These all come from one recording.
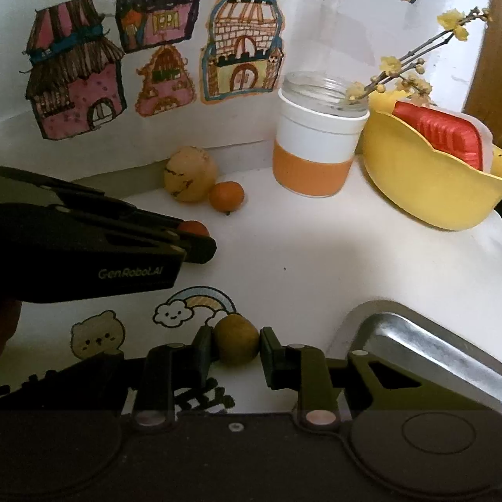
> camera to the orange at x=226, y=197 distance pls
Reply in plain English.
The orange at x=226, y=197 has a depth from the camera of 240 millimetres.
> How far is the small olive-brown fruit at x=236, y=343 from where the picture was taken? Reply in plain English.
The distance from the camera to the small olive-brown fruit at x=236, y=343 comes out to 132 millimetres.
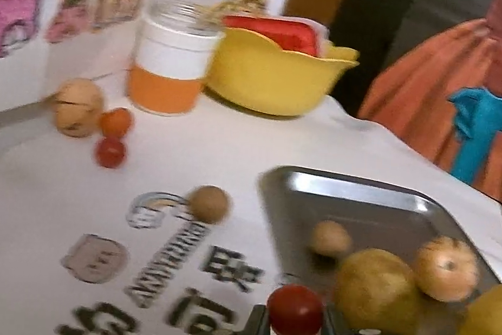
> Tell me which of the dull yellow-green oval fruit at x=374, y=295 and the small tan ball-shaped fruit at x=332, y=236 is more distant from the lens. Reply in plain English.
Depth comparison of the dull yellow-green oval fruit at x=374, y=295 and the small tan ball-shaped fruit at x=332, y=236: the farther is the small tan ball-shaped fruit.
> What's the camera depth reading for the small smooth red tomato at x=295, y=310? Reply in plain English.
The depth of the small smooth red tomato at x=295, y=310 is 150 millimetres.
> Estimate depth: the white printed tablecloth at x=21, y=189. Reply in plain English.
The white printed tablecloth at x=21, y=189 is at a depth of 228 millimetres.
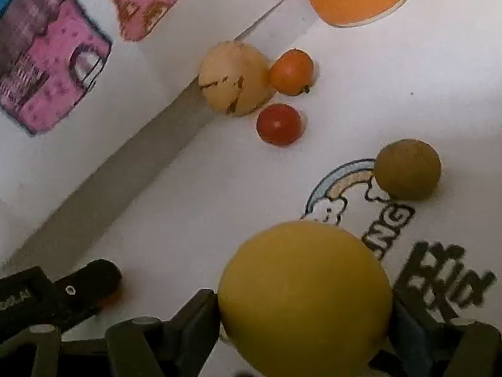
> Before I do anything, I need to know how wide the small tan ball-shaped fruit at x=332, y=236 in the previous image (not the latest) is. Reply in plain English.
The real-world width of the small tan ball-shaped fruit at x=332, y=236 in the previous image (not the latest) is close to 31 millimetres.
